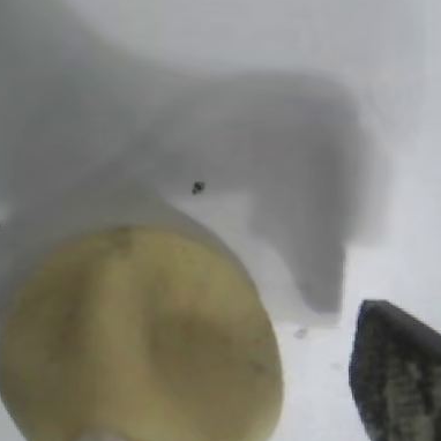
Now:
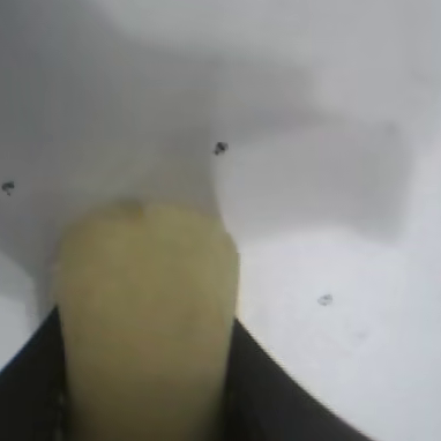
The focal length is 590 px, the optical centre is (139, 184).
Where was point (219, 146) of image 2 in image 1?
[198, 184]
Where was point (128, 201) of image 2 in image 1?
[107, 242]
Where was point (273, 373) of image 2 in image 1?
on the gripper
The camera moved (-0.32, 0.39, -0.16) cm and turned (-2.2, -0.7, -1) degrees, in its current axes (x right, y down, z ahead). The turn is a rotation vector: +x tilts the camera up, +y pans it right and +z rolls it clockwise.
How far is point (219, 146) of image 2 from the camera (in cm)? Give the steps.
Same point in image 1: (198, 184)
Lens distortion: small
Corrected for the turn = (198, 184) rotated by (2.2, 0.7, 1) degrees = (206, 162)
Shift in y = 162 - 146 = 16 px
Pixels from centre = 162 - 184 = -22 px
Depth = (focal length * move down - pixels from centre * move ahead) / shift = (590 * 0.39 - (-22) * (-0.16)) / 16 = (230.1 - 3.52) / 16 = 226.58 / 16 = 14.2 cm
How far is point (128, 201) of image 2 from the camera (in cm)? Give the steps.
Same point in image 1: (107, 242)
Lens distortion: small
Corrected for the turn = (107, 242) rotated by (2.2, 0.7, 1) degrees = (114, 219)
Shift in y = 219 - 201 = 18 px
Pixels from centre = 219 - 184 = 35 px
Depth = (focal length * move down - pixels from centre * move ahead) / shift = (590 * 0.39 - 35 * (-0.16)) / 18 = (230.1 - (-5.6)) / 18 = 235.7 / 18 = 13.1 cm
